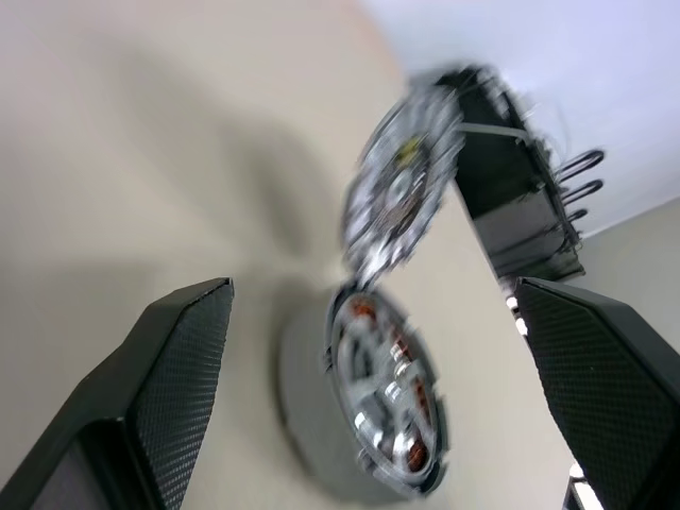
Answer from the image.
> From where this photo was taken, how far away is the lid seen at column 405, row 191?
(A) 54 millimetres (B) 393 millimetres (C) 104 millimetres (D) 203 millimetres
D
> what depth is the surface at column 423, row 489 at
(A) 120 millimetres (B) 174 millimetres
B
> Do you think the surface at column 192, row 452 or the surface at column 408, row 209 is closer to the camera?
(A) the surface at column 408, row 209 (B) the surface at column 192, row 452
B
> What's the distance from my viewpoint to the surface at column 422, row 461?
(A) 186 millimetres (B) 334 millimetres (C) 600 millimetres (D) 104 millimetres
A
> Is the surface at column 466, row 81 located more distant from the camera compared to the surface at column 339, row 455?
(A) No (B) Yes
B
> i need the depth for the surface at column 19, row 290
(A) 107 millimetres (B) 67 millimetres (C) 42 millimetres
A
